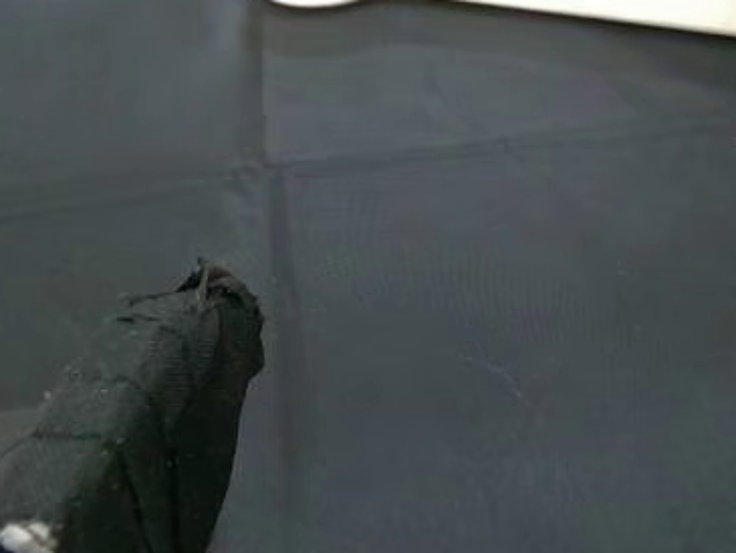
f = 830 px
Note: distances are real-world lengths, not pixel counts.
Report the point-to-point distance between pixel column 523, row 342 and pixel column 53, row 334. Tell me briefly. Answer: approx 11.0 centimeters
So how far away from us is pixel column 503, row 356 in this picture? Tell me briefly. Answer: Approximately 18.6 centimeters.
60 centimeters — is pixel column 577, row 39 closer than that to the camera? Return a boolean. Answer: True
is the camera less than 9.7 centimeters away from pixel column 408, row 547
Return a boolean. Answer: False
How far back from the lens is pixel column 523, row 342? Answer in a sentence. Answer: It's about 18.8 centimeters away.
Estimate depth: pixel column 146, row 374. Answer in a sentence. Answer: The depth is 7.7 centimeters.
